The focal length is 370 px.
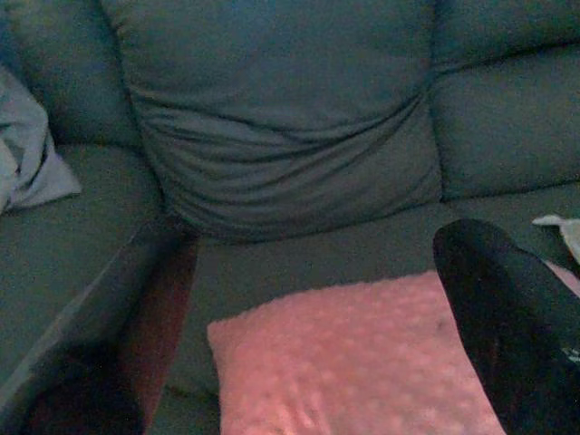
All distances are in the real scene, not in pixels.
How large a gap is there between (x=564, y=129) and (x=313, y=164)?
0.455 m

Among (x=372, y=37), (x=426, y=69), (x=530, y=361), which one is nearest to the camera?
(x=530, y=361)

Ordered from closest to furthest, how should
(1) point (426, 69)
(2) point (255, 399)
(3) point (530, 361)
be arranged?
(3) point (530, 361) → (2) point (255, 399) → (1) point (426, 69)

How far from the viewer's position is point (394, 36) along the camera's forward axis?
1.765ft

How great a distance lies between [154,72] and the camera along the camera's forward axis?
50.7 centimetres

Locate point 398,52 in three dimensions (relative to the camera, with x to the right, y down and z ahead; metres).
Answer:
(0.156, -0.252, 0.553)

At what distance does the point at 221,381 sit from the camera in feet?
0.961

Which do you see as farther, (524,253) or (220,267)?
(220,267)

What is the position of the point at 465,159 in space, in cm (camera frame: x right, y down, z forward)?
(29.8, -10.3, 64.0)

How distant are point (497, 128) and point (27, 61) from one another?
75.9cm

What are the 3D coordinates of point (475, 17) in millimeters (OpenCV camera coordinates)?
(288, -321, 582)

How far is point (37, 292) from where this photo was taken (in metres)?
0.339

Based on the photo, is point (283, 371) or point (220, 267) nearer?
point (283, 371)

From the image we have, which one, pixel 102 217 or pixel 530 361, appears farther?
pixel 102 217

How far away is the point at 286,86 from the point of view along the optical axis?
51.4 cm

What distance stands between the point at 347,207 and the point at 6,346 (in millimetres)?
447

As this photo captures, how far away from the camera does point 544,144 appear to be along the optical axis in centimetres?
63.5

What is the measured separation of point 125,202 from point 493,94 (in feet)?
2.041

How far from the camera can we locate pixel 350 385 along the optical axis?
267mm

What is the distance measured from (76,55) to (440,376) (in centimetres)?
61.9

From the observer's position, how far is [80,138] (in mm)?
572

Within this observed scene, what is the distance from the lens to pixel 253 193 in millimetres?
549

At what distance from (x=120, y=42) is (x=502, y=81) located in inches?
24.42
